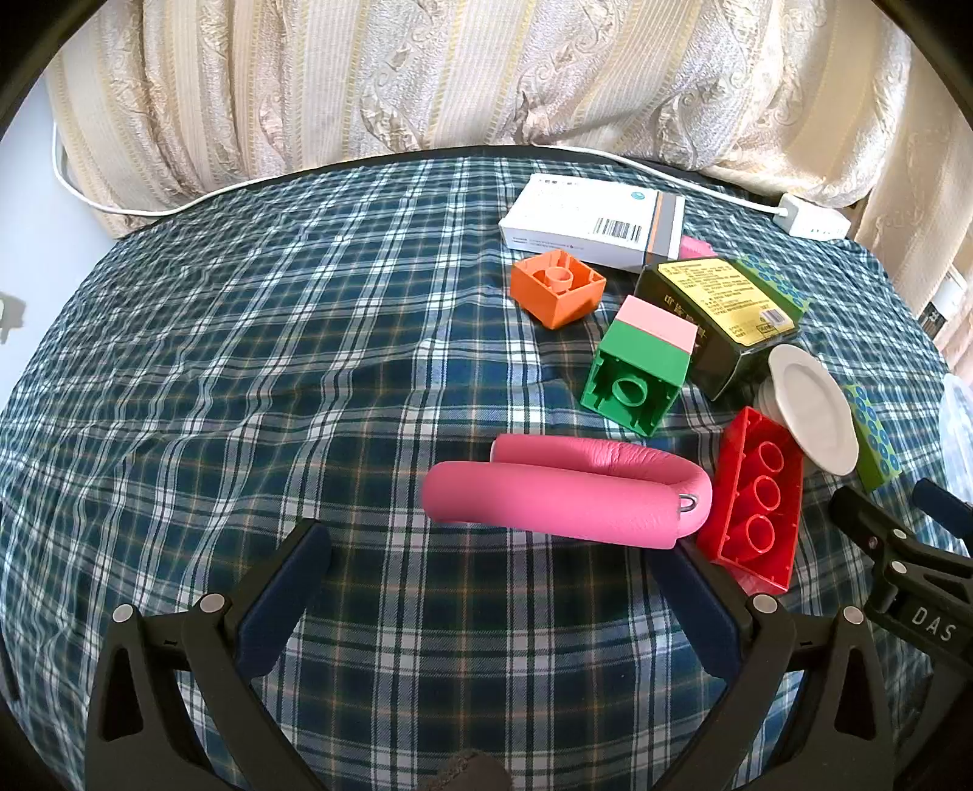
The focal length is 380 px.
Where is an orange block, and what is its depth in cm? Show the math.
Location: (559, 289)
Opposite edges: (516, 261), (589, 312)
Size in pixels = √((589 - 516)² + (312 - 261)²) = 89 px
Actual size ≈ 4.1 cm
Distance from the camera = focal length × actual size / size in pixels = 380 × 4.1 / 89 = 17.5 cm
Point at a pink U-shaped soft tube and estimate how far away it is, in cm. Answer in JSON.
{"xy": [593, 490], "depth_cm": 8.2}
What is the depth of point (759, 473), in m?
0.106
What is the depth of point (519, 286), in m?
0.166
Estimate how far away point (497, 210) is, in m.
0.244
